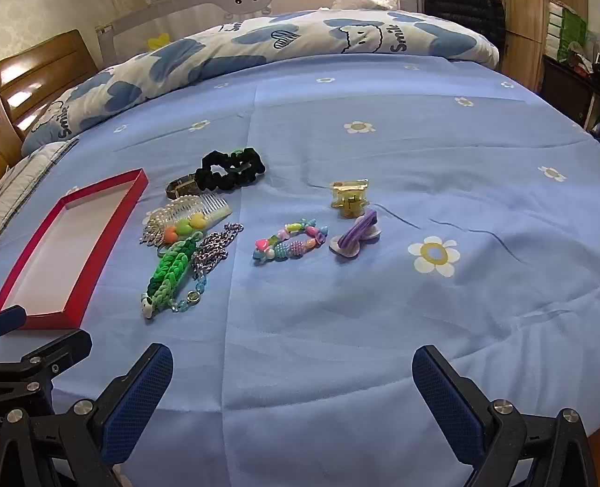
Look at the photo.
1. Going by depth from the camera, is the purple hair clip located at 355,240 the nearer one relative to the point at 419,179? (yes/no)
Yes
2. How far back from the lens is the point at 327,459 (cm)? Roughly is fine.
About 14 cm from the camera.
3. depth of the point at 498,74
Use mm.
Its depth is about 715 mm.
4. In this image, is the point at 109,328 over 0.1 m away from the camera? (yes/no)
Yes
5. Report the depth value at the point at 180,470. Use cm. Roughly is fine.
Looks like 13 cm.
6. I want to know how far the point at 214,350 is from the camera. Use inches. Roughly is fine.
The depth is 8 in.
